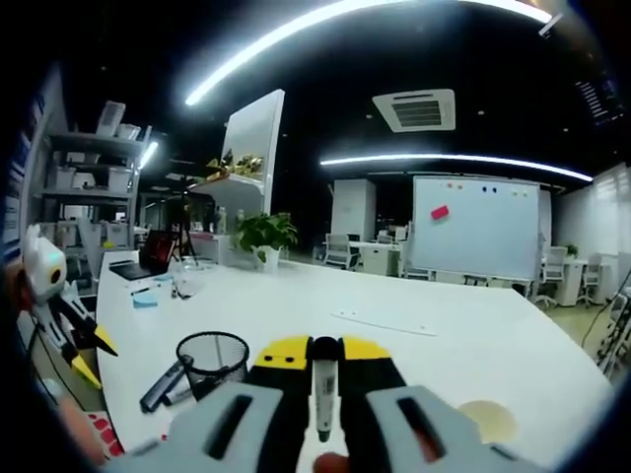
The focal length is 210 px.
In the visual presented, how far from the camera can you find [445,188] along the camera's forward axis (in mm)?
1104

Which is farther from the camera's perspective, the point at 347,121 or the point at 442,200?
the point at 347,121

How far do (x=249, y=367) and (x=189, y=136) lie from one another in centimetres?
429.9

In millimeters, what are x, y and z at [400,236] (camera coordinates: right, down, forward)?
(2078, -23, 5400)

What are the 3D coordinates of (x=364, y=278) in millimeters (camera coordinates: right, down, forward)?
(200, 208, 1015)

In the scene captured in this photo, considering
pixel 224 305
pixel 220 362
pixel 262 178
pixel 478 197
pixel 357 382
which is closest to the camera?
pixel 357 382

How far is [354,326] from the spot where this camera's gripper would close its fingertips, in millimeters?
399

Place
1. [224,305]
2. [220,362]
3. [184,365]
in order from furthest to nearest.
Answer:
[224,305]
[220,362]
[184,365]

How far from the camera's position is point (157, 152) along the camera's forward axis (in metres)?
3.04

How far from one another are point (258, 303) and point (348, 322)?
0.28m

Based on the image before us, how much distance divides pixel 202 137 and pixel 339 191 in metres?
4.03

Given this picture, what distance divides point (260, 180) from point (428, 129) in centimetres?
241.3

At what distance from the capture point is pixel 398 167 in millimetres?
4832

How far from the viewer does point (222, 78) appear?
1.57 metres

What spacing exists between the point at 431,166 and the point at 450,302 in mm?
4678

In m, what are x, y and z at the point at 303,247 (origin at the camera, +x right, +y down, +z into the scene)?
(-0.554, 0.289, 5.453)

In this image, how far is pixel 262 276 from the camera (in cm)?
94.1

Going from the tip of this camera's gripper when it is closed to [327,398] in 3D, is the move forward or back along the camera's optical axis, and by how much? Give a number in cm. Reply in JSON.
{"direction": "back", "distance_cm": 1.8}

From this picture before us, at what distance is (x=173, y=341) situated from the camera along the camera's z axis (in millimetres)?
297

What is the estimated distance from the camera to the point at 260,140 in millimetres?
1393

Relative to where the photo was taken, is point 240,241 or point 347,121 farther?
point 347,121

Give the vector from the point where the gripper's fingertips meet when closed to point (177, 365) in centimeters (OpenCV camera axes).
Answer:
(-24.3, 14.8, 9.3)

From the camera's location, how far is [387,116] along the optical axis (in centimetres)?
224.9

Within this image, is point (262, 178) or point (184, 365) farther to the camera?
point (262, 178)

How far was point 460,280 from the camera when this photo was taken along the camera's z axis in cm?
252.2

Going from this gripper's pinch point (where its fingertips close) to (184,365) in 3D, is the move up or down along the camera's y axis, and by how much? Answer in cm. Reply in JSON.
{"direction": "down", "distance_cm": 7.4}

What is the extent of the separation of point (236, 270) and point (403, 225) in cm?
542.4
